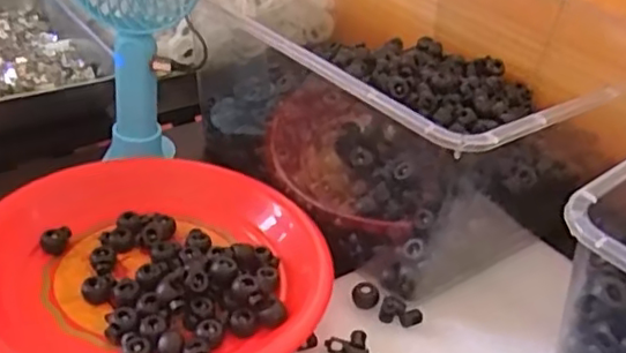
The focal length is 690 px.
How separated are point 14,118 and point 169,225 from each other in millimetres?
183

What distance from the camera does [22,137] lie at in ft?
1.88

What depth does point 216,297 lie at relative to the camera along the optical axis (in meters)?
0.43

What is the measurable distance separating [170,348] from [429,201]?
0.20 m

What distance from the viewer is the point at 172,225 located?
487 millimetres

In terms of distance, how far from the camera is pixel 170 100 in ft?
2.13

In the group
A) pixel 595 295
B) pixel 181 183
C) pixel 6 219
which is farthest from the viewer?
pixel 181 183

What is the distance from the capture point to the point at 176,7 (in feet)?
1.59

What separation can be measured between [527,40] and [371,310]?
32.2 cm

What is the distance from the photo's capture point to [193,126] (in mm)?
638

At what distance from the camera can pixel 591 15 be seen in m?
0.59

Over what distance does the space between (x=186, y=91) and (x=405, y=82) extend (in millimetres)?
236

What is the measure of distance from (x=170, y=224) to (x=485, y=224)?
0.711ft

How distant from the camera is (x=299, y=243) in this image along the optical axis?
472 millimetres

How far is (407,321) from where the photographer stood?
444mm

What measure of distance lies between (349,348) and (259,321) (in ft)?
0.18

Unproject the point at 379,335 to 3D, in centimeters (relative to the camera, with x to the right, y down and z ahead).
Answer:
(4.1, 10.0, 43.4)

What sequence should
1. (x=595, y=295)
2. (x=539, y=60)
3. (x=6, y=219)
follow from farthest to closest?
(x=539, y=60), (x=6, y=219), (x=595, y=295)

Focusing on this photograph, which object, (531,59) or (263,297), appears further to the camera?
(531,59)

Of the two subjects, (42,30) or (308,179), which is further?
(42,30)

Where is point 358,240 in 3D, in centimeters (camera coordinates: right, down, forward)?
(3.1, 4.5, 47.9)

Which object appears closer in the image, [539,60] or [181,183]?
[181,183]

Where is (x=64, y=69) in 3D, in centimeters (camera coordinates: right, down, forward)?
(-23.7, -10.2, 64.0)
